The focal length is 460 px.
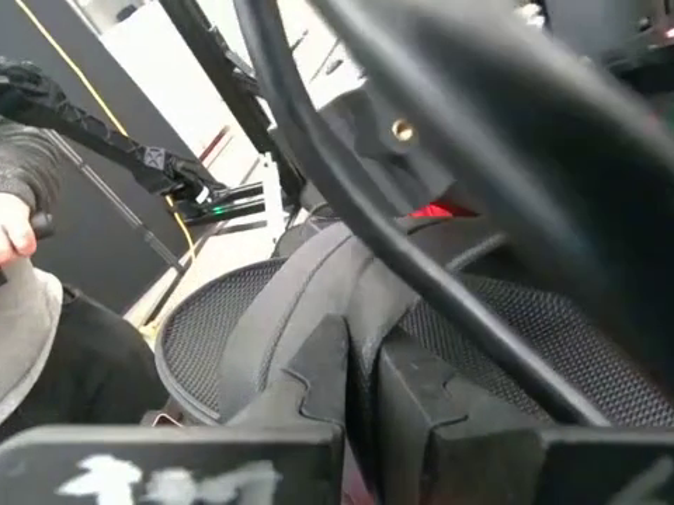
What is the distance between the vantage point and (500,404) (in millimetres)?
64

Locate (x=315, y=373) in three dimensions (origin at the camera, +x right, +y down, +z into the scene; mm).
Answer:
(-4, 19, 71)

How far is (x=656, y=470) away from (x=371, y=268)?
2.81 inches

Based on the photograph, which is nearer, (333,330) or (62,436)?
(62,436)

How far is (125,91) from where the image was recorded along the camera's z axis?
2284 mm

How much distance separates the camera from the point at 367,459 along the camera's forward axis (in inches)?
3.45

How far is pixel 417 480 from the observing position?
6.5 centimetres

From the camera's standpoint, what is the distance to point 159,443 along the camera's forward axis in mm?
33

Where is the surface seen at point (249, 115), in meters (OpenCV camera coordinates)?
(-0.126, -0.195, 0.638)

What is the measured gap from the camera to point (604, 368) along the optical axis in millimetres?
139

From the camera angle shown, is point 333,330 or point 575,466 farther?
point 333,330

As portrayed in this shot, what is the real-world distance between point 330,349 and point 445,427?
0.094 feet

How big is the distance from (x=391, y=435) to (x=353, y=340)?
0.068 feet

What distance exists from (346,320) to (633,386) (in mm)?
94

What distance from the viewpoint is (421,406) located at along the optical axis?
6.3 centimetres

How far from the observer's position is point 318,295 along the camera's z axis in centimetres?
11.1

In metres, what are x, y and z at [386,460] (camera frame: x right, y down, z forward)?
(0.009, 0.037, 0.080)

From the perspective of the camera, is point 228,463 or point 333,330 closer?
point 228,463

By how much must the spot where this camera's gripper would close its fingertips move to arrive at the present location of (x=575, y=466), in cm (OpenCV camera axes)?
(1.5, -0.3, -7.4)

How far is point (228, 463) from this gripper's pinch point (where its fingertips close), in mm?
77

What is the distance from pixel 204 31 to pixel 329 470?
24.89 inches

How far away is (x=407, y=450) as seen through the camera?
6.8cm
